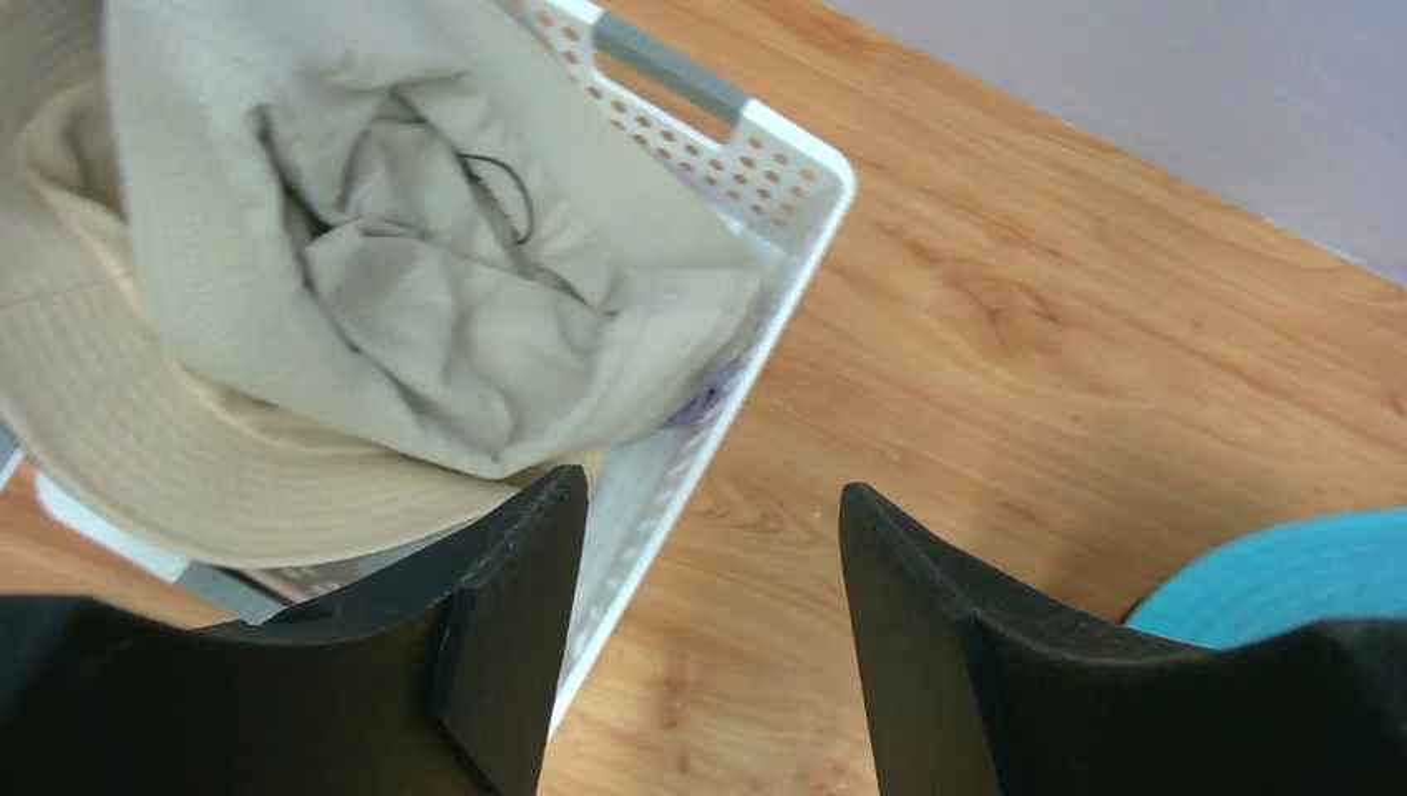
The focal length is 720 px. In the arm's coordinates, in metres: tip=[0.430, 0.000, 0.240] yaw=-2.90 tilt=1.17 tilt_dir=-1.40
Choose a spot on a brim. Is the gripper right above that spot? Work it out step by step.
Brim: at (1316, 571)
Going straight down, the gripper lands at: (654, 551)
Offset right in the image ≈ 0.279 m
Offset up in the image ≈ -0.002 m
Image right, in the arm's axes = (cos(yaw), sin(yaw)) = (cos(-2.90), sin(-2.90)) = (-0.971, -0.239)
Image up, in the arm's axes = (-sin(yaw), cos(yaw)) = (0.239, -0.971)
Move = offset right × image right + offset up × image up = 0.279 × (-0.971, -0.239) + (-0.002) × (0.239, -0.971) = (-0.271, -0.065) m
New position = tip + move = (0.430, 0.000) + (-0.271, -0.065) = (0.159, -0.065) m
Length of the move = √((-0.271)² + (-0.065)²) = 0.279 m
Lined up (within 0.02 m)? 0.279 ≥ 0.02, so no
